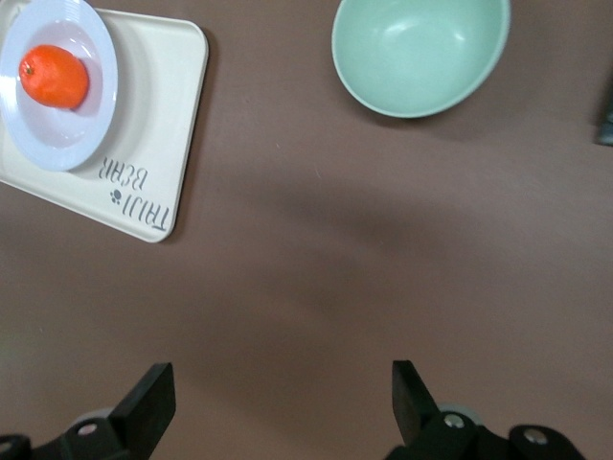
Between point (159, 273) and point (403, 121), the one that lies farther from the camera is point (159, 273).
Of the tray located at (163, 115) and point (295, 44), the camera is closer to point (295, 44).
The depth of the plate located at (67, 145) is forty-nine centimetres.
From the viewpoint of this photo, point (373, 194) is thirty-seven centimetres away.
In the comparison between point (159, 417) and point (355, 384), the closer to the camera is point (159, 417).
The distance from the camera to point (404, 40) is thirty-four centimetres.
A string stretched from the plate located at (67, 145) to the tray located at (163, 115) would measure fifteen centimetres.
